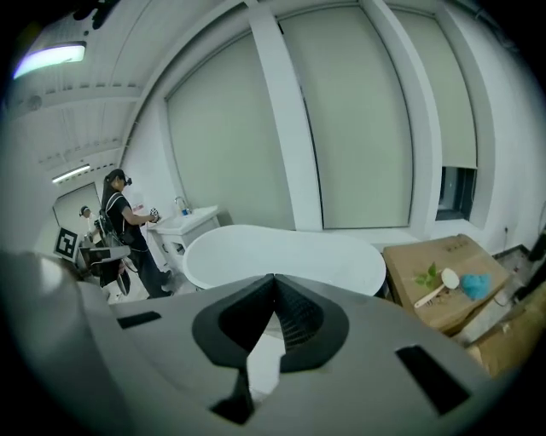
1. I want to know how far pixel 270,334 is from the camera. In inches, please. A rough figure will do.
30
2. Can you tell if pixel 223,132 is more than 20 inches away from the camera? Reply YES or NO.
YES
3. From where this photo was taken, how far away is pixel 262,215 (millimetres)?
1367
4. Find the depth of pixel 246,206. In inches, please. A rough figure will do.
55
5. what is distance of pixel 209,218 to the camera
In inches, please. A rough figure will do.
49
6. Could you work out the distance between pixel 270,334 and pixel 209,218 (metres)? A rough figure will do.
1.19
